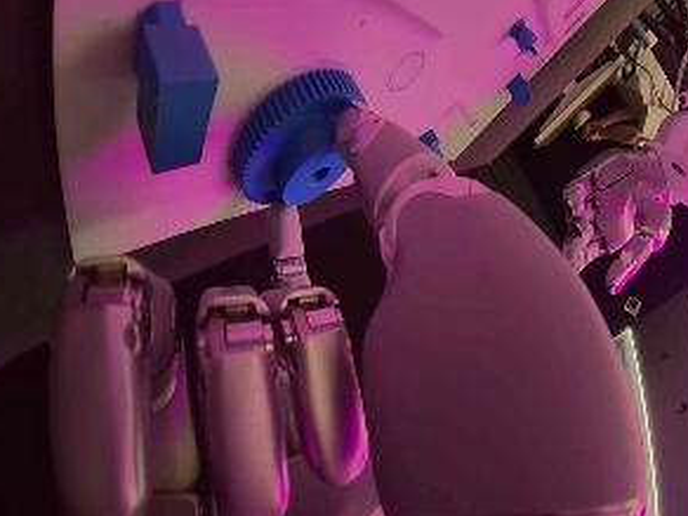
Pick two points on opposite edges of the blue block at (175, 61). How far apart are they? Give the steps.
Physical span ≈ 3.2 cm
Edges: (173, 0), (181, 167)
Apparent span = √((181 − 173)² + (167 − 0)²) = 167 px
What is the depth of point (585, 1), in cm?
19.0
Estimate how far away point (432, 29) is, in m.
0.13
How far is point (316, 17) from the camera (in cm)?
8.9
